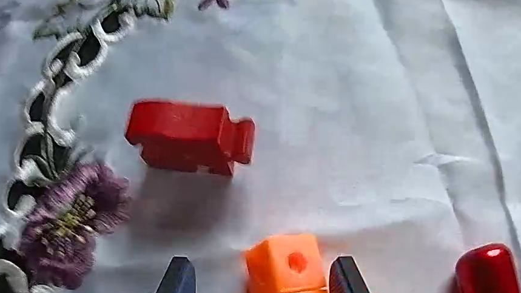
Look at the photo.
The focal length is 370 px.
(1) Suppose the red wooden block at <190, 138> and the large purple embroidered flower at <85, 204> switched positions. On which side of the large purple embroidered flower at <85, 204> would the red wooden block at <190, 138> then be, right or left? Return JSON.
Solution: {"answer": "left"}
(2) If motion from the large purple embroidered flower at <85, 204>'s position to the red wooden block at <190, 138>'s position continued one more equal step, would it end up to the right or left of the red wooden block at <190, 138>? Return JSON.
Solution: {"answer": "right"}
